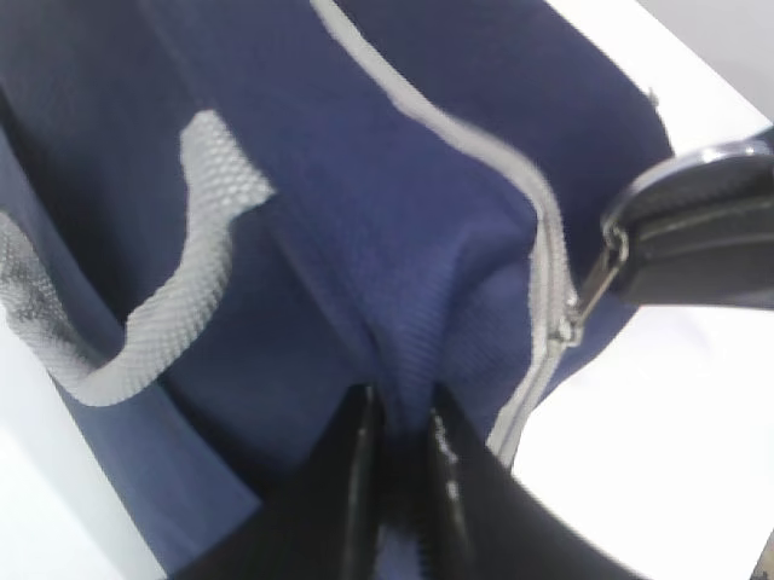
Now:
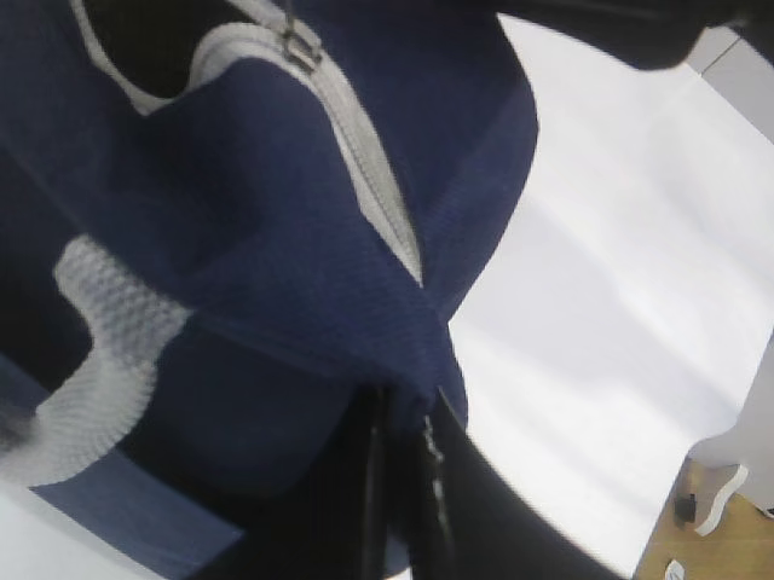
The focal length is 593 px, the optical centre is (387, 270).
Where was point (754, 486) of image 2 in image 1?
out of view
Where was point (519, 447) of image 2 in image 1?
[597, 514]
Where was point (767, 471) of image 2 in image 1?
out of view
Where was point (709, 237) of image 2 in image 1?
out of view
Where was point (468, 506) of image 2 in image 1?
on the gripper
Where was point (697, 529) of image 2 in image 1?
out of view
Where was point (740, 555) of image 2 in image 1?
out of view
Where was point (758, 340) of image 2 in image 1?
out of view
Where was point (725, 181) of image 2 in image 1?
out of view
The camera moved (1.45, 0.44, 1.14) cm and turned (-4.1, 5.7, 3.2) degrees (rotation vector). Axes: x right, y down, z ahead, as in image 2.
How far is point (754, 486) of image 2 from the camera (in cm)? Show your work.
Match in image 1: out of view, so can't triangulate
Depth ≈ 166.0 cm
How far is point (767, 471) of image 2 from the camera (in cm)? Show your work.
Match in image 1: out of view, so can't triangulate
Depth ≈ 159.8 cm
